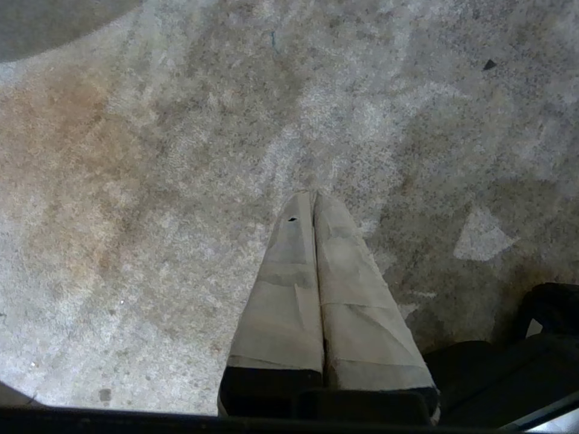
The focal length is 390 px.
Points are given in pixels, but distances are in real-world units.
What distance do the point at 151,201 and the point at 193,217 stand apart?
5.9cm

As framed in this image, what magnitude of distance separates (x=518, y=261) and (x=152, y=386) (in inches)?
20.84

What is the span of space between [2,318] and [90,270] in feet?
0.524

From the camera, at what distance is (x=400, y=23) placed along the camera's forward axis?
0.449 metres

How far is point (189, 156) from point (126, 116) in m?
0.090

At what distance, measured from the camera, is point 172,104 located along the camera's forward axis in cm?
46.9

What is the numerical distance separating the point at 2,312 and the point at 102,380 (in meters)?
0.172

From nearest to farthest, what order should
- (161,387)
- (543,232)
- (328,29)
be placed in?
1. (328,29)
2. (543,232)
3. (161,387)

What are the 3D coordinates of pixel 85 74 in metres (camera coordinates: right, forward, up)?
(-0.248, 0.462, 0.173)

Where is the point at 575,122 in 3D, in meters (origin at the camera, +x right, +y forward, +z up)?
(0.338, 0.473, 0.112)

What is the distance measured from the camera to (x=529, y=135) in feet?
1.563

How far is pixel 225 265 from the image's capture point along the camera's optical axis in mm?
512

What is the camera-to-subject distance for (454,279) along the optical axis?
1.697 ft

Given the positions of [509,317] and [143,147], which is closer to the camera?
[143,147]

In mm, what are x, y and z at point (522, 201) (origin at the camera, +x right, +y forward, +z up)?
(288, 494, 19)

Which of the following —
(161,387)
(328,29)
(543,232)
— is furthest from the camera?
(161,387)

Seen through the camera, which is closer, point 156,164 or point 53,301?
point 156,164

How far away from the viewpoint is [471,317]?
0.528 m

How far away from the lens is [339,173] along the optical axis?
1.596ft

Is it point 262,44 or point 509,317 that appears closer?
point 262,44

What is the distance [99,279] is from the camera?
1.702ft

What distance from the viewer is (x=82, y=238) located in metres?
0.506

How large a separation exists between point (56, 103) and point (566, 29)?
60.2 cm
